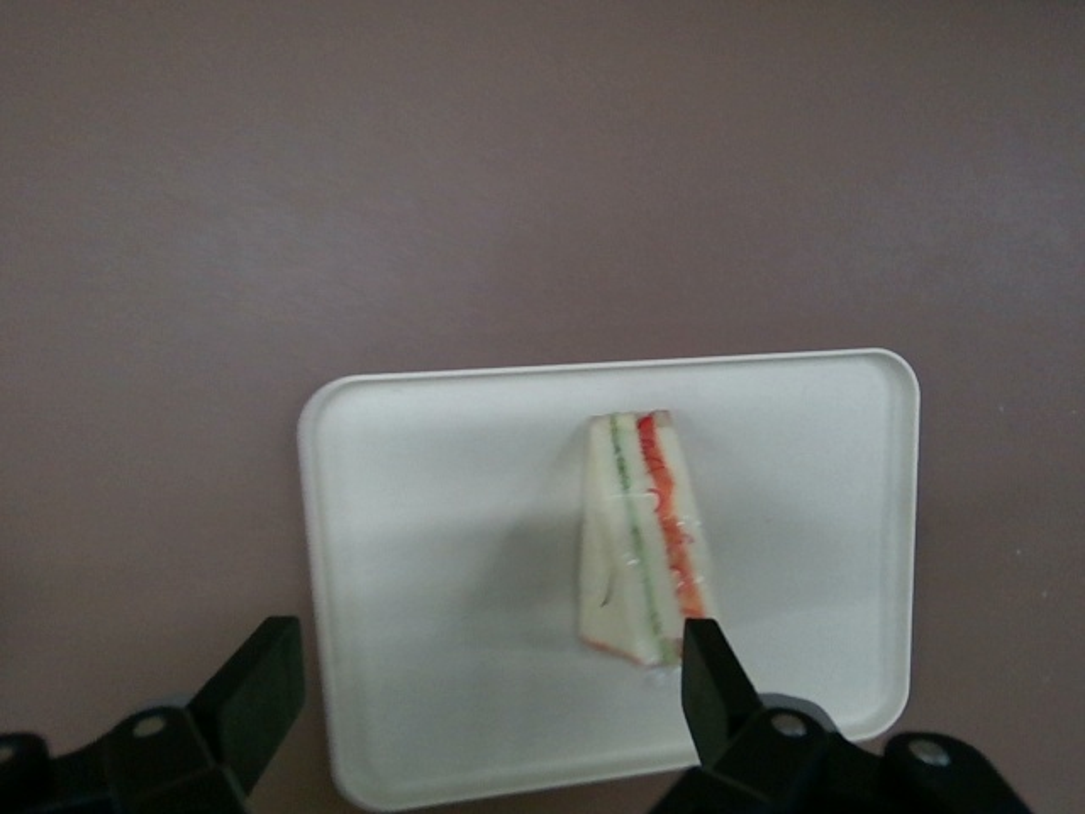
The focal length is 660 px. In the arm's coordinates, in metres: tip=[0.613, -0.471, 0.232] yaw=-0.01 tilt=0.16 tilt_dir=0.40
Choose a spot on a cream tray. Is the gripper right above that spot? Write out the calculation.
Cream tray: at (441, 509)
Where the gripper would land: (466, 468)
Gap right in the picture: about -0.015 m
Gap up in the picture: about -0.024 m
Picture right, in the arm's axes = (cos(yaw), sin(yaw)) = (cos(-0.01), sin(-0.01)) = (1.000, -0.010)
Picture up, in the arm's axes = (-sin(yaw), cos(yaw)) = (0.010, 1.000)
Move = gap right * picture right + gap up * picture up = -0.015 * (1.000, -0.010) + (-0.024) * (0.010, 1.000) = (-0.015, -0.024) m
Goal = tip + move = (0.613, -0.471) + (-0.015, -0.024) = (0.598, -0.495) m
Distance to move = sqrt((-0.015)^2 + (-0.024)^2) = 0.028 m
Lined up (within 0.02 m)? 0.028 >= 0.02, so no
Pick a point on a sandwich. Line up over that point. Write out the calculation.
Sandwich: at (641, 535)
Where the gripper would land: (466, 468)
Gap right in the picture: about 0.090 m
Gap up in the picture: about -0.031 m
Picture right, in the arm's axes = (cos(yaw), sin(yaw)) = (cos(-0.01), sin(-0.01)) = (1.000, -0.010)
Picture up, in the arm's axes = (-sin(yaw), cos(yaw)) = (0.010, 1.000)
Move = gap right * picture right + gap up * picture up = 0.090 * (1.000, -0.010) + (-0.031) * (0.010, 1.000) = (0.090, -0.032) m
Goal = tip + move = (0.613, -0.471) + (0.090, -0.032) = (0.703, -0.503) m
Distance to move = sqrt(0.090^2 + (-0.032)^2) = 0.096 m
Lined up before moving (within 0.02 m)? 0.096 >= 0.02, so no
